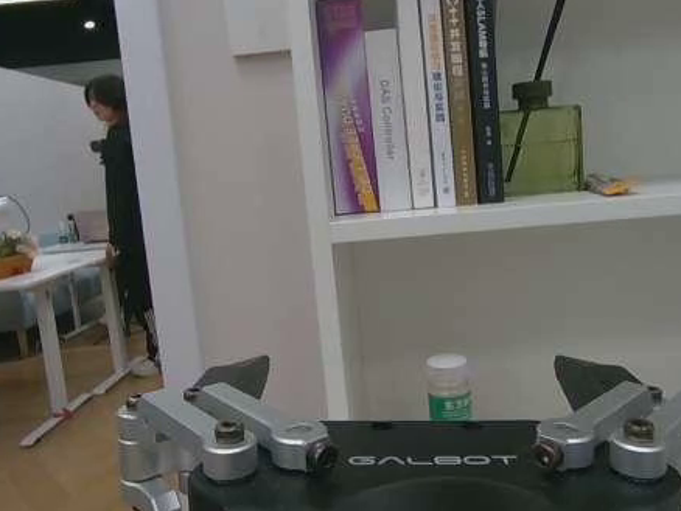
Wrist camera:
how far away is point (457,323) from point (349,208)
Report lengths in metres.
Best guess: 0.274 metres.
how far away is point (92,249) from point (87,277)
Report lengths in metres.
Best guess: 1.025 metres.
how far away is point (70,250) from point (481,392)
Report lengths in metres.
Best guess: 3.755 metres.
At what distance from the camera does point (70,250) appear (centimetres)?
Close to 402.5 centimetres.
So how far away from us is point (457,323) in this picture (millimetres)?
I'd say 781 millimetres.
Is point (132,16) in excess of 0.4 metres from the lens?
Yep.
